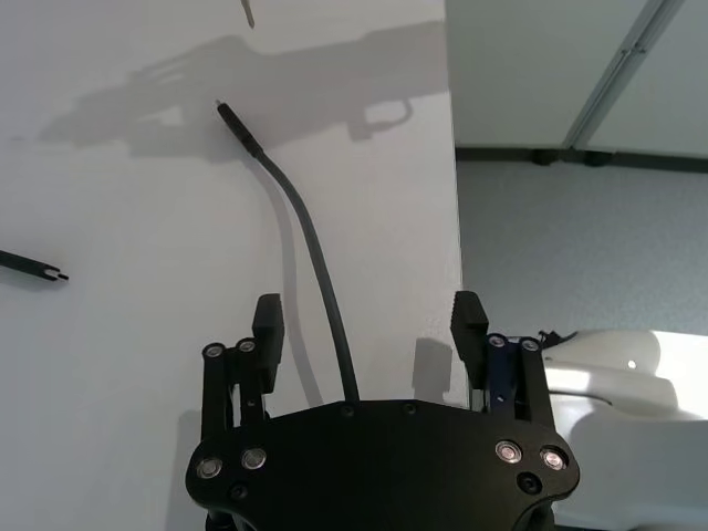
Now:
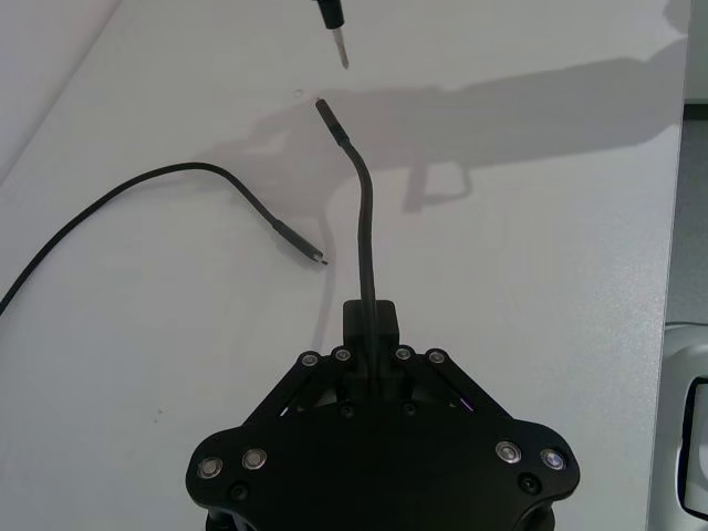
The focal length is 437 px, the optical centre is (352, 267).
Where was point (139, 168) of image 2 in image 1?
out of view
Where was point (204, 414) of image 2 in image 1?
out of view
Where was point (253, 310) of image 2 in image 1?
out of view
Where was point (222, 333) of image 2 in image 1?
out of view
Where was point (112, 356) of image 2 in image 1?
out of view
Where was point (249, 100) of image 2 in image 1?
out of view
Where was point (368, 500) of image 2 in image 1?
on the gripper
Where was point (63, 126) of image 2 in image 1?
out of view
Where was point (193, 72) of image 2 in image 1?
out of view
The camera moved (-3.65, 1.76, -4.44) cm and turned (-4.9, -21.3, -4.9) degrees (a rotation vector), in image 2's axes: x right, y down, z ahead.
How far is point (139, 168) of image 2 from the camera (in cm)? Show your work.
Match in image 1: out of view, so can't triangulate
Estimated depth ≈ 34.1 cm
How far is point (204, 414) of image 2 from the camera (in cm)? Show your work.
Match in image 1: out of view, so can't triangulate
Estimated depth ≈ 23.4 cm
